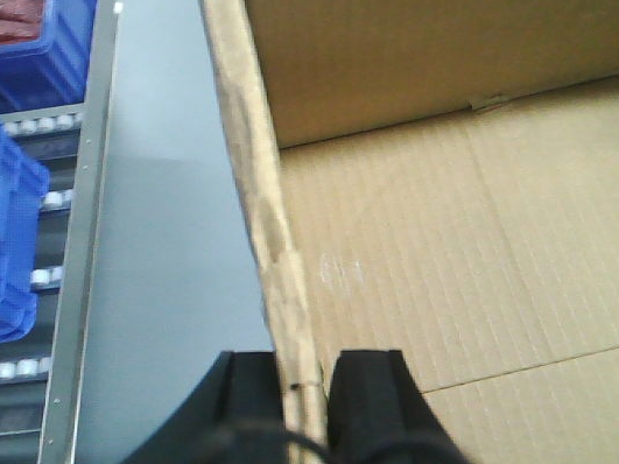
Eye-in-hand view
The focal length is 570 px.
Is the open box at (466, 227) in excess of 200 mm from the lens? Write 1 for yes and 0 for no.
1

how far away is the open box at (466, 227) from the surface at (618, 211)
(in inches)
~3.4 in.

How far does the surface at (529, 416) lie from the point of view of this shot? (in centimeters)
~28.1 cm.

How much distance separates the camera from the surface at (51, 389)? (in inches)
~33.8 in.

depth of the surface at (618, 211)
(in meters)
~0.321 m.

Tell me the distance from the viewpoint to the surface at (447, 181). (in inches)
~12.2 in.

